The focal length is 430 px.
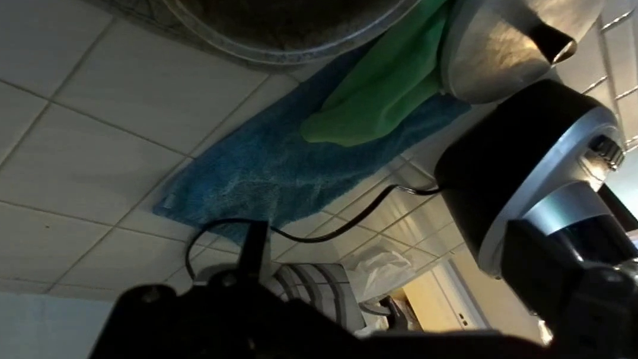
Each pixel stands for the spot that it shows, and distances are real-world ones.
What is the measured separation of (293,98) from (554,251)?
25.6 centimetres

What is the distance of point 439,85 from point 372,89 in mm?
78

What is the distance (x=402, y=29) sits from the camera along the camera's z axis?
1.046 feet

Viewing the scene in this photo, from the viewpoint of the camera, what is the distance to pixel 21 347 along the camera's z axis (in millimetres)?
412

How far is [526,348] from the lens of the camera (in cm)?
9.3

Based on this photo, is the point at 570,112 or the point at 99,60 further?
the point at 570,112

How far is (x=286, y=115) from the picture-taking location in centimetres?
36.3

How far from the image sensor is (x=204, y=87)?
31.8cm

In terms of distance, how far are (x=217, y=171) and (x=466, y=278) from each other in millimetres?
1511

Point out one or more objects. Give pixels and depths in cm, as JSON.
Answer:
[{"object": "metal lid", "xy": [487, 41], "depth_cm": 33.5}, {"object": "blue cloth", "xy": [257, 166], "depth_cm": 38.1}, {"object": "green cloth", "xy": [363, 116], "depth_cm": 33.0}]

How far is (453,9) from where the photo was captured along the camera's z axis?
320 mm

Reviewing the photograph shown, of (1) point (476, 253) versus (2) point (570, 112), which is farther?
(1) point (476, 253)

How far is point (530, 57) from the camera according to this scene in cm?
37.4

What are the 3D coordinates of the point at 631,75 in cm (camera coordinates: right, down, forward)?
(36.0, -12.0, 51.5)

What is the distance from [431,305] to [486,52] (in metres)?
1.494

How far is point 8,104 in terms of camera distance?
0.278m

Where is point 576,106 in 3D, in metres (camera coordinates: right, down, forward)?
(0.247, -0.070, 0.425)

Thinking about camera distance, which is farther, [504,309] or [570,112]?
[504,309]
